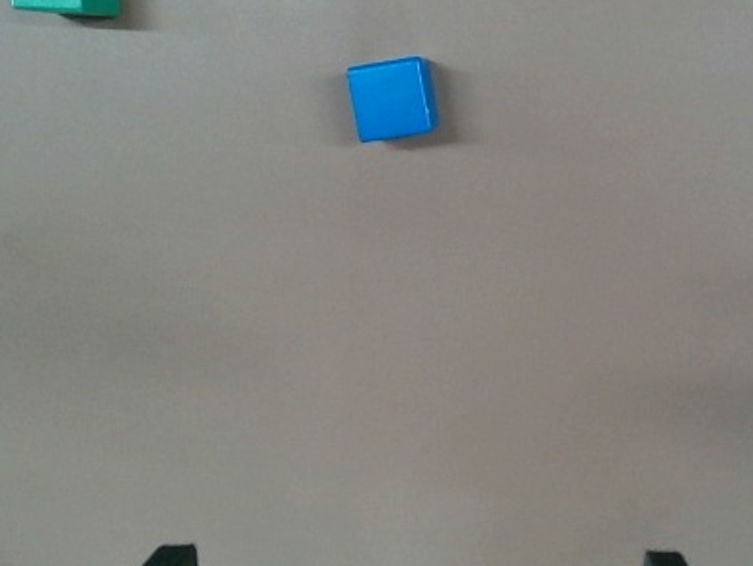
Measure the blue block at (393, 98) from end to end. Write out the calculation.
True size ~ 5.4 cm
Endpoints: (354, 106), (433, 92)
Size in pixels = sqrt((433 - 354)**2 + (106 - 92)**2) = 80 px
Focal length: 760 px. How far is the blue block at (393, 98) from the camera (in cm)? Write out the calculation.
Distance = focal length * true size / size in pixels = 760 * 5.4 / 80 = 51.3 cm
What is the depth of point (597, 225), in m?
0.562
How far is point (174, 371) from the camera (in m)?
0.617
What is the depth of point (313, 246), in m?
0.581
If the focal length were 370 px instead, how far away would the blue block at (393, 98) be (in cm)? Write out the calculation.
Distance = focal length * true size / size in pixels = 370 * 5.4 / 80 = 25.0 cm
